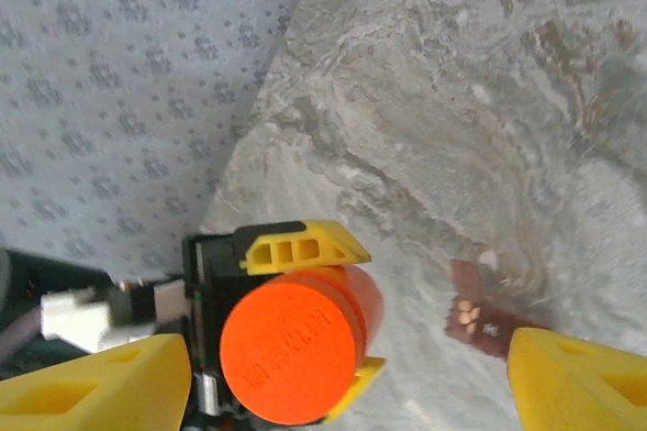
Depth estimate for the round orange cap at (292, 342), please.
A: 7.5 centimeters B: 15.1 centimeters
Answer: B
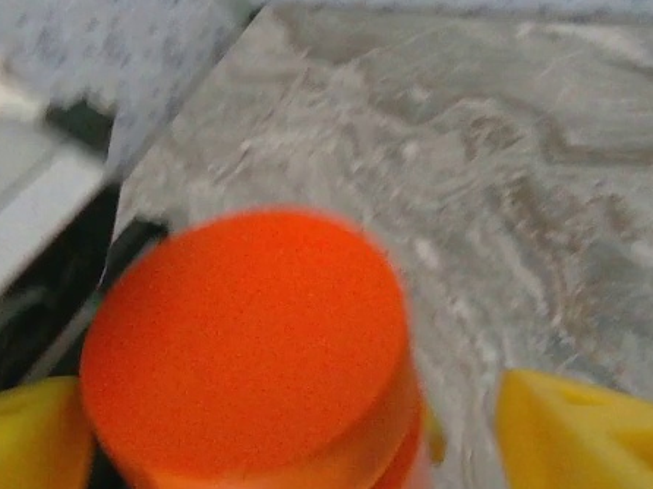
Depth estimate for the orange cap at (249, 382), please.
A: 27.5 centimeters B: 7.3 centimeters C: 14.1 centimeters
Answer: B
